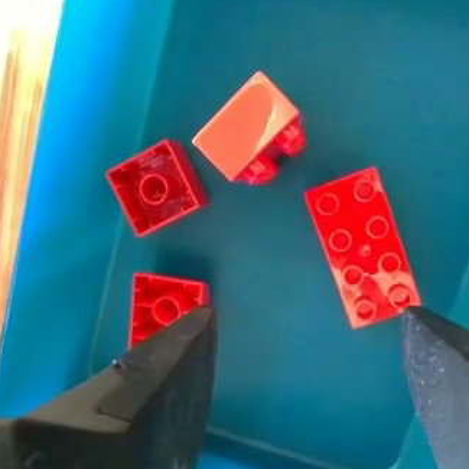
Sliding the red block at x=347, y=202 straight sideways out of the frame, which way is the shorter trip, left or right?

right

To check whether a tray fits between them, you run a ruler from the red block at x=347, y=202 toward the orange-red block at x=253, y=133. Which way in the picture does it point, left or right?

left

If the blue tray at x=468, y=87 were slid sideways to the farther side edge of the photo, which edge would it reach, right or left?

left

